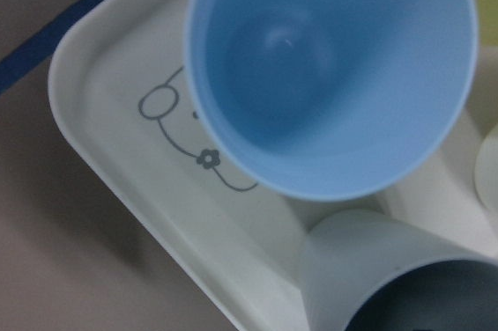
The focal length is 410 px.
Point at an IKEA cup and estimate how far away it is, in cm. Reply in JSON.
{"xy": [297, 96], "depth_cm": 17.3}
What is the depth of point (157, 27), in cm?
16.5
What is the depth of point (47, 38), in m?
0.162
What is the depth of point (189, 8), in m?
0.094
